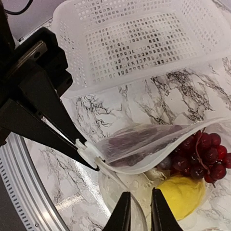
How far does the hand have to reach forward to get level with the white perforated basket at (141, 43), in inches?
14 inches

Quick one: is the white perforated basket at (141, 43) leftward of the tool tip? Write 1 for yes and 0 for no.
0

